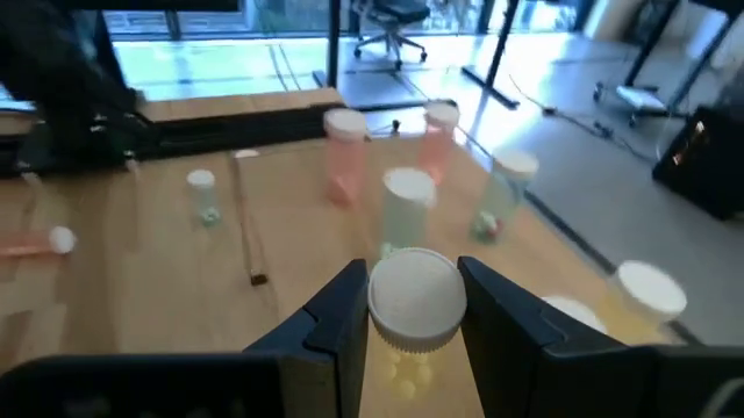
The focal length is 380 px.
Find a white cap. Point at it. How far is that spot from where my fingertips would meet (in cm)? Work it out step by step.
Where the fingertips would meet: pixel (415, 273), depth ≈ 10.9 cm
White cap: pixel (416, 301), depth ≈ 9.1 cm
Ahead = object depth - fingertip depth = 9.1 - 10.9 = -1.8 cm
Right of the fingertips ≈ -0.1 cm
Down from the fingertips ≈ 0.4 cm
Total distance = √(ahead² + right² + down²) = √((-1.8)² + (-0.1)² + 0.4²) = 1.8 cm
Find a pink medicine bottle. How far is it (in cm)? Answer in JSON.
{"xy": [344, 122], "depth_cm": 23.4}
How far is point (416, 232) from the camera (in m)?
0.209
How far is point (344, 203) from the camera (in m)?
0.266
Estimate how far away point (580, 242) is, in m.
1.802
